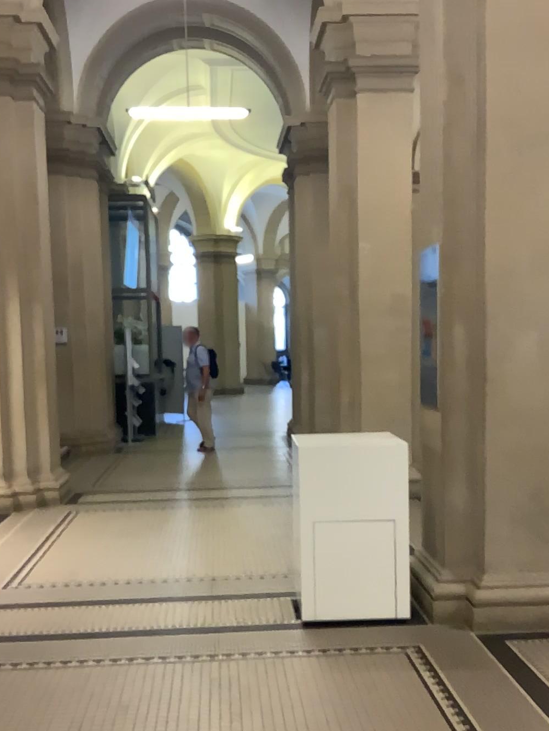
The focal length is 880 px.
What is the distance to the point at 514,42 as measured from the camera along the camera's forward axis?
15.4ft

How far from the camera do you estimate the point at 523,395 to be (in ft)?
15.3

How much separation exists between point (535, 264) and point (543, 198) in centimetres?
34

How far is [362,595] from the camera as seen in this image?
4708 millimetres

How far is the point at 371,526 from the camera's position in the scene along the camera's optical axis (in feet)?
15.4

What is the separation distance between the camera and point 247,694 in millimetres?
3802

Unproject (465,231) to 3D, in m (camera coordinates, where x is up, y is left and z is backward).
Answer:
(0.72, -1.03, -4.80)

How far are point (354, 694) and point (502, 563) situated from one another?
1.36m

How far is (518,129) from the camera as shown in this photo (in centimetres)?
464

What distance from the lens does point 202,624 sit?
4.71 meters

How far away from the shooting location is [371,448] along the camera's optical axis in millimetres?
4787

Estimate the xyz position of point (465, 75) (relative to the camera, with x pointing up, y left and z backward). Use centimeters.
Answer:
(155, -102, -481)

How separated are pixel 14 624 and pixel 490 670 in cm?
251

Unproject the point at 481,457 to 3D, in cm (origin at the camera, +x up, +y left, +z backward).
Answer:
(-50, -113, -477)

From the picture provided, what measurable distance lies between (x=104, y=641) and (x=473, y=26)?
3.75 meters

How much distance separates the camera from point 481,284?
4.70 m
